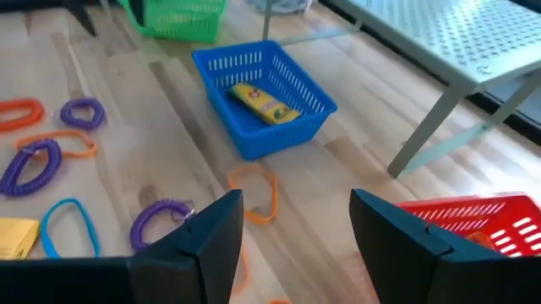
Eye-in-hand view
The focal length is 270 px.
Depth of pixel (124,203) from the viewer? 25 cm
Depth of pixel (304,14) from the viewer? 57 cm
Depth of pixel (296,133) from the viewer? 29 cm
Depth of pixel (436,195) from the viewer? 30 cm
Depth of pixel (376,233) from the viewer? 8 cm
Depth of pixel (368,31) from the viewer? 54 cm
